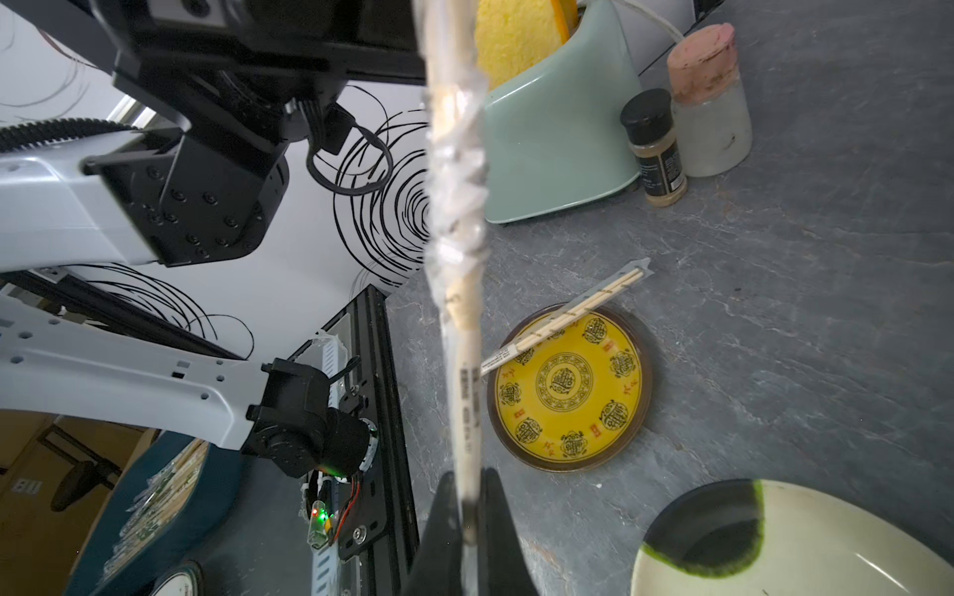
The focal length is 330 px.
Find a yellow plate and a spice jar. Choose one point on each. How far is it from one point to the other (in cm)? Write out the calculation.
Yellow plate: at (568, 396), depth ≈ 30.2 cm
Spice jar: at (647, 114), depth ≈ 28.8 cm
Offset in the image plane ≈ 23.9 cm
Depth offset = 30.2 − 28.8 = 1.4 cm
Distance = √(offset in the image plane² + depth offset²) = √(23.9² + 1.4²) = 23.9 cm
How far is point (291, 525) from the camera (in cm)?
42.2
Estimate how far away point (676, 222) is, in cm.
33.6
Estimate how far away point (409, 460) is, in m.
0.373
